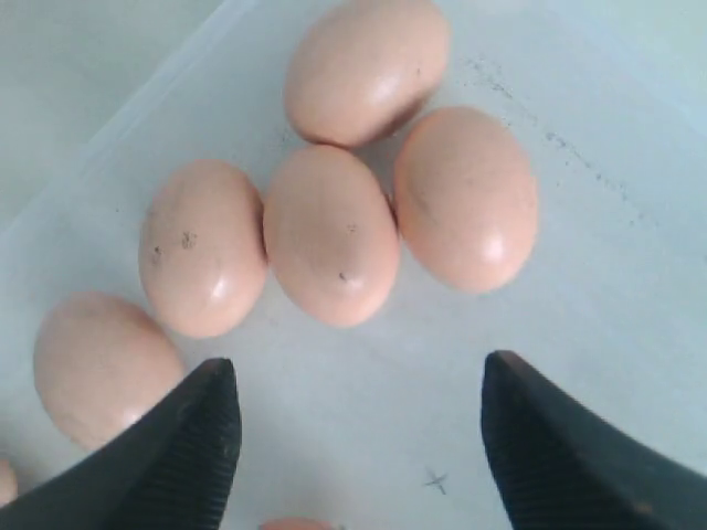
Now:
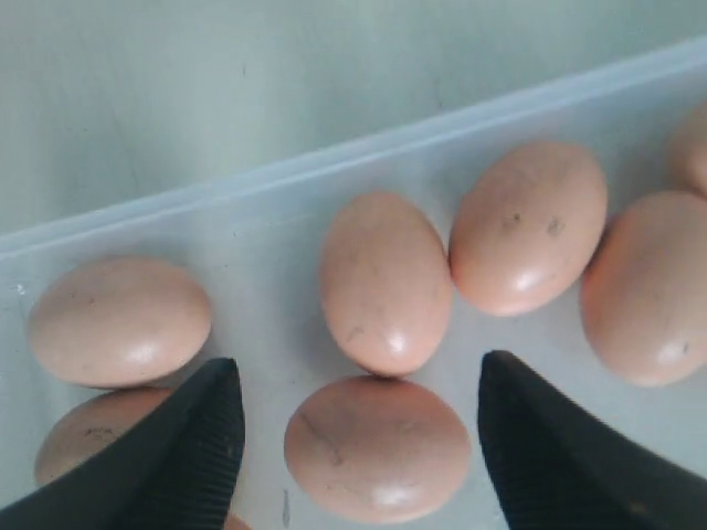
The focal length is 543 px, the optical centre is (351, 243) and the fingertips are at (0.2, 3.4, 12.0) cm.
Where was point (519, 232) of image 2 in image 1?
[165, 260]
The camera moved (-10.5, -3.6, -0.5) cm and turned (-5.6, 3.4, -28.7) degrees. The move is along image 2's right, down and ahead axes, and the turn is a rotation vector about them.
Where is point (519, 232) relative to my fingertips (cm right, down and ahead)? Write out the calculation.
Match in image 1: (165, 260)
Lens distortion: small
With the camera's turn undone = (165, 260) rotated by (5.6, -3.4, 28.7) degrees = (156, 106)
Parallax in x = 156 - 519 = -363 px
Pixels from centre = 156 - 351 = -195 px
Depth = (focal length * move right - pixels from centre * move ahead) / parallax = (543 * (-10.5) - (-195) * (-0.5)) / (-363) = (-5701.5 - 97.5) / (-363) = -5799 / (-363) = 16.0 cm
Right of the camera = (x - centre x) * depth / focal length = (519 - 351) * 16.0 / 543 = 5.0 cm
Down from the camera = (y - centre y) * depth / focal length = (232 - 243) * 16.0 / 543 = -0.3 cm
From the fingertips = (right, down, depth) - fingertips = (5.0, -0.3, 16.0) - (0.2, 3.4, 12.0) = (4.8, -3.7, 4.0) cm
If I closed now, would that point be between the fingertips? no
